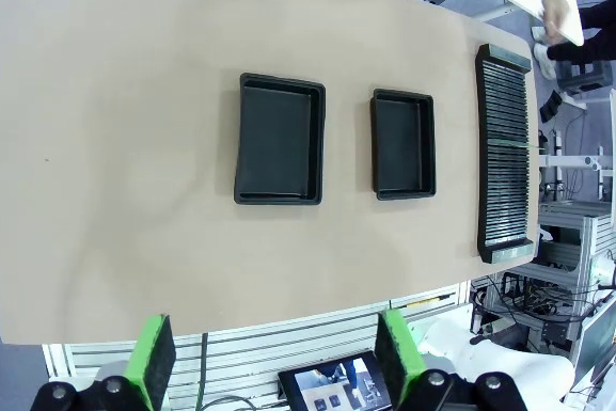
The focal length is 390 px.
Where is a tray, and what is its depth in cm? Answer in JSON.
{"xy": [282, 109], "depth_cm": 58.8}
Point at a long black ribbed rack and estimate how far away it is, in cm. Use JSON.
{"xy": [501, 68], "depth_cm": 74.2}
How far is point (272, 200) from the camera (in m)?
0.57
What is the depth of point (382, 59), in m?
0.65
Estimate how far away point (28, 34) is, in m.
0.44
